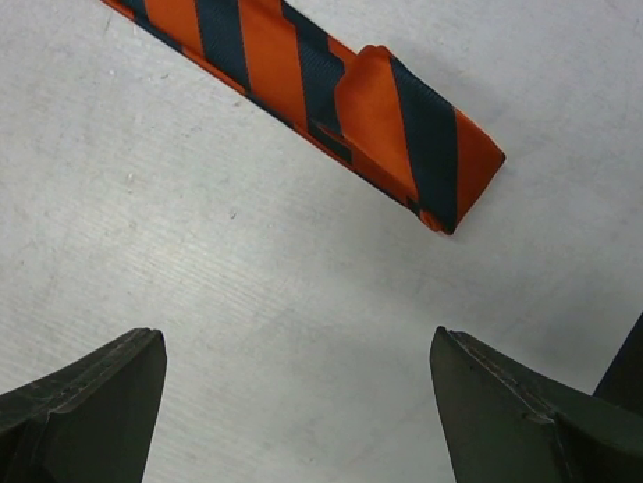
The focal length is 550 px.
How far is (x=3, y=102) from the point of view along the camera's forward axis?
0.862 feet

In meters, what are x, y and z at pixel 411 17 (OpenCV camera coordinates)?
(0.039, -0.098, 0.246)

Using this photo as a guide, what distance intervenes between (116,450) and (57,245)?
191 millimetres

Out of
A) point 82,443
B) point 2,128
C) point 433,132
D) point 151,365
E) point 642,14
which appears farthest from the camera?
point 2,128

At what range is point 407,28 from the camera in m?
0.247

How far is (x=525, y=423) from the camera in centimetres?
8.8

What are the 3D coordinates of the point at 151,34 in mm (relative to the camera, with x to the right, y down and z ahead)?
(-79, -96, 254)

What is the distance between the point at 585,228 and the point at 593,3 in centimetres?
9.7

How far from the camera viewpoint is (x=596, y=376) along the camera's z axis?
0.864ft

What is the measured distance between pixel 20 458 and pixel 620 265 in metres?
0.256

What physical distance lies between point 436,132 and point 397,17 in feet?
0.229

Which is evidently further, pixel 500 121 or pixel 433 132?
pixel 500 121

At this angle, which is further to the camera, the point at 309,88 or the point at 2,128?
the point at 2,128

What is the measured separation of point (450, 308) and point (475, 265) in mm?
24

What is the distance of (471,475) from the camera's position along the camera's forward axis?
0.116 meters

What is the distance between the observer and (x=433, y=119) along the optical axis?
0.208 m

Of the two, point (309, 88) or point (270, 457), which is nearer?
point (309, 88)

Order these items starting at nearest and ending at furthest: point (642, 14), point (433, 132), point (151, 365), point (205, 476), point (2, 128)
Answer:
point (151, 365), point (433, 132), point (642, 14), point (2, 128), point (205, 476)

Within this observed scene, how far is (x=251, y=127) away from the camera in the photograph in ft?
0.844

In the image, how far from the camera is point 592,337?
0.261 m

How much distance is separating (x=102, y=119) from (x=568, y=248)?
228 millimetres

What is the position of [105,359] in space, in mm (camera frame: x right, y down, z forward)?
(-45, 25, 112)

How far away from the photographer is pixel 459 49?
24.7cm
